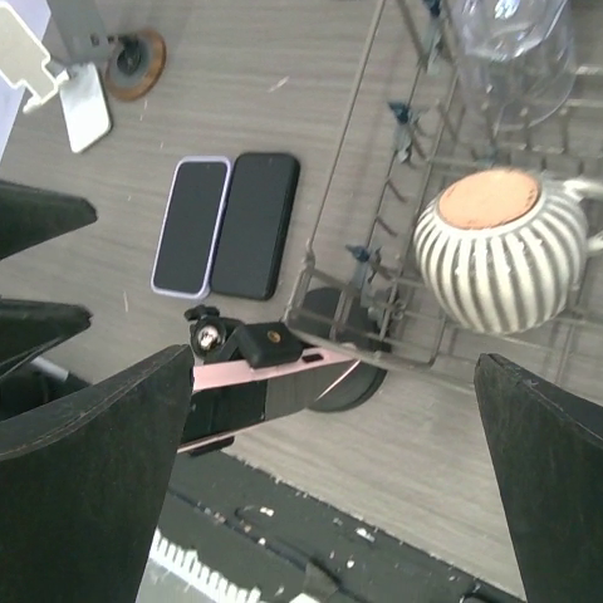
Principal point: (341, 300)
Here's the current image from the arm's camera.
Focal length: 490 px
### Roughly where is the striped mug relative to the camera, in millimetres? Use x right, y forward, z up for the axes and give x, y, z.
(86, 261, 23)

